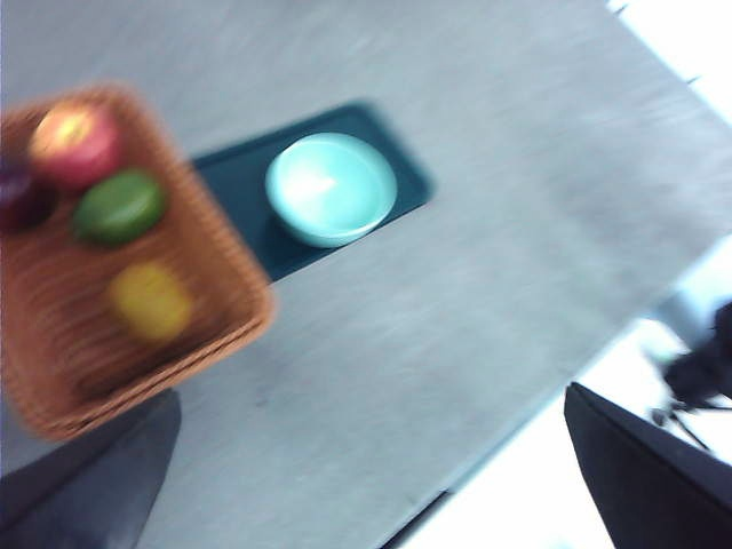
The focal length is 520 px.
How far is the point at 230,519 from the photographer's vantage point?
41.2 centimetres

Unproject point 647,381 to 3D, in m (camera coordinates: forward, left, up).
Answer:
(0.580, -0.303, -0.118)

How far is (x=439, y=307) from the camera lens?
0.558m

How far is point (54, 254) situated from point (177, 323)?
0.139 metres

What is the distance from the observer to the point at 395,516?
44.6 cm

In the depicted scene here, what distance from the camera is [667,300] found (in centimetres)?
65.3

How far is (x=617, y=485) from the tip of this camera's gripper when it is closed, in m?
0.052

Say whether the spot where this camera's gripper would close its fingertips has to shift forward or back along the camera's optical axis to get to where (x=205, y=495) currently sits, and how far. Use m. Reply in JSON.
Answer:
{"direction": "forward", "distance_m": 0.292}

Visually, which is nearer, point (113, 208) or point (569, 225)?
point (113, 208)

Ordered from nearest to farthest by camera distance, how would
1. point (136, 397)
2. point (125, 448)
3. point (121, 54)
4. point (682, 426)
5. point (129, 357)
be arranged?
point (125, 448) < point (136, 397) < point (129, 357) < point (682, 426) < point (121, 54)

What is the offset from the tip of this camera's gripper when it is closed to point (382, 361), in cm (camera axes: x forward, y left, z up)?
(38.7, -0.7, -5.6)

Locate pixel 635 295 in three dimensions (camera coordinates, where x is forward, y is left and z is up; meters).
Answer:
(0.642, -0.320, -0.025)

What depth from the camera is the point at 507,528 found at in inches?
18.23

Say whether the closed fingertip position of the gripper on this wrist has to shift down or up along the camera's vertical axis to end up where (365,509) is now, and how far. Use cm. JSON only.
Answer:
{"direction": "down", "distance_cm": 16.9}

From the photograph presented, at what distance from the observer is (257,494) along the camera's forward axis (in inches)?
16.74

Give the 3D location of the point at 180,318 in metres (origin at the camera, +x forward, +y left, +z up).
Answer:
(0.436, 0.163, -0.036)

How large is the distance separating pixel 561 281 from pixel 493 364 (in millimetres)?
152

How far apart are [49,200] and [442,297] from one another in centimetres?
38.9

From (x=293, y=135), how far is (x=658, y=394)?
50.7 centimetres

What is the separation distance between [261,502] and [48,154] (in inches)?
13.46

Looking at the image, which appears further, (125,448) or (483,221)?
(483,221)

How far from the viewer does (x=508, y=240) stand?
63.0 centimetres

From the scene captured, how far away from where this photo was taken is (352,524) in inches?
17.08

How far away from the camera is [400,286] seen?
559 millimetres

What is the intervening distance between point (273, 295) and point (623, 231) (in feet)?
1.546

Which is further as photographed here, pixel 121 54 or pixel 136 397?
pixel 121 54

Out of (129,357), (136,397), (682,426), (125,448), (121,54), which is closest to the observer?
(125,448)
